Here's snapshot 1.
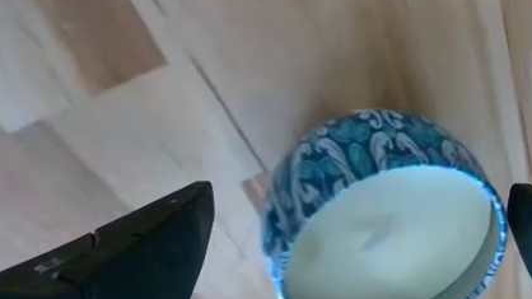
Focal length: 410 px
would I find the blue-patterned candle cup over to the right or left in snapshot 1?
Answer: right
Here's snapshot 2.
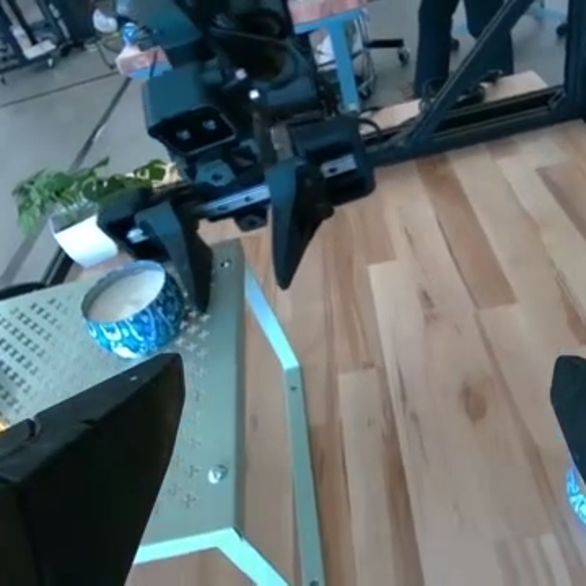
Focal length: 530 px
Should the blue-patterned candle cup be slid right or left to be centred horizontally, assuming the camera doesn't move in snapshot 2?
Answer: right
